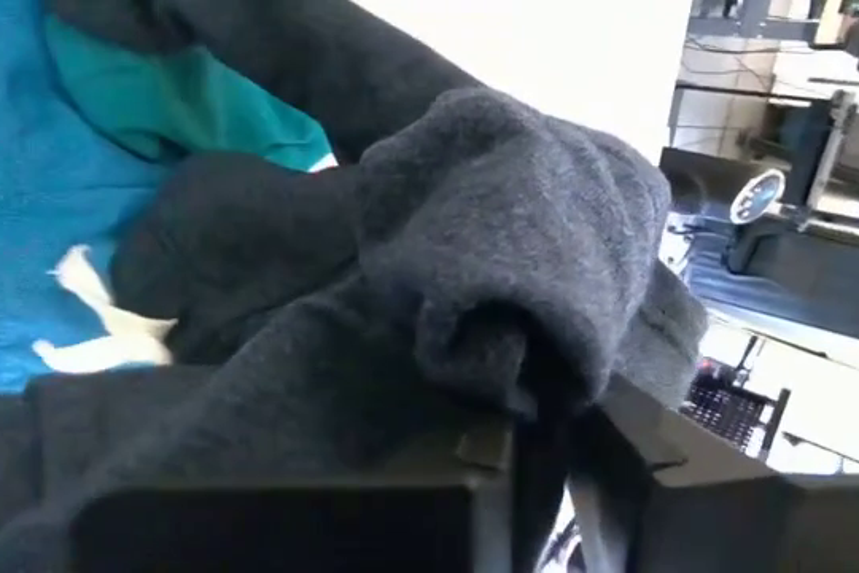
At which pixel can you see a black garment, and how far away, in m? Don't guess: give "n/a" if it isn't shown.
(x=503, y=207), 0.085 metres
